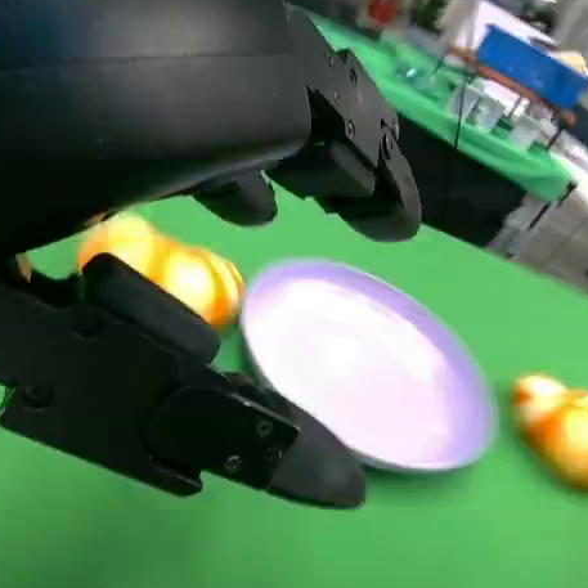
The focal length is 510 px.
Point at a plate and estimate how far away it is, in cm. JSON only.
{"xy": [337, 340], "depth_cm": 38.7}
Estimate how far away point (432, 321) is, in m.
0.430
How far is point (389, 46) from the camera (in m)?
1.132
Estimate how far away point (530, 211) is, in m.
1.029
